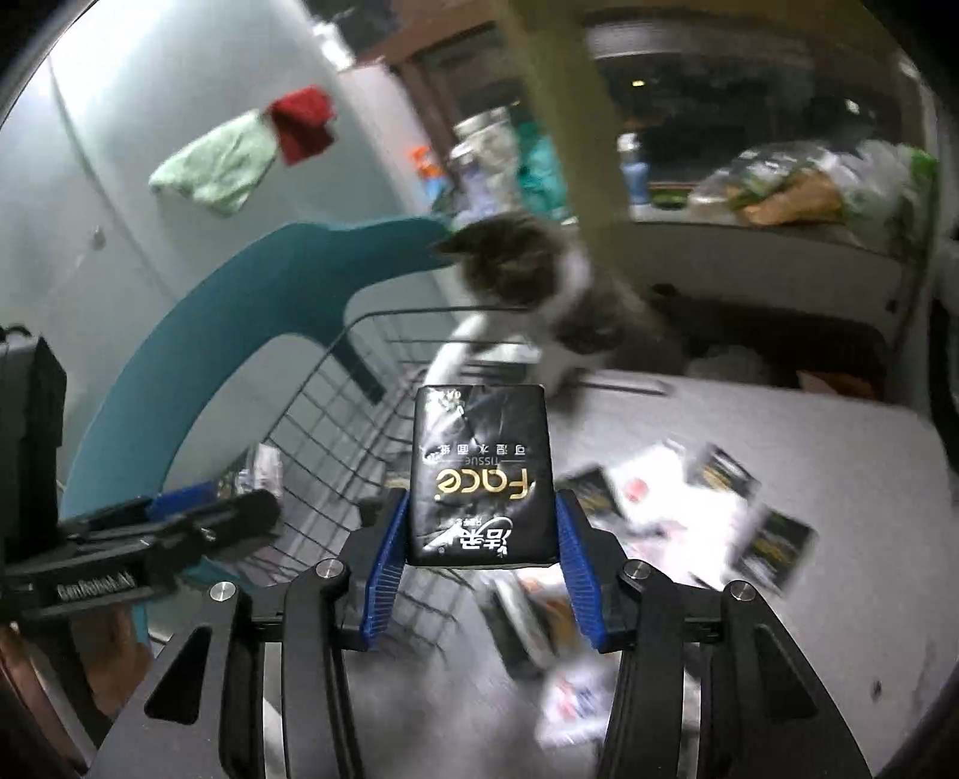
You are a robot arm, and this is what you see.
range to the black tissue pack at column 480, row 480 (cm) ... 11.8
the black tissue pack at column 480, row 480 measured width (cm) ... 4.7
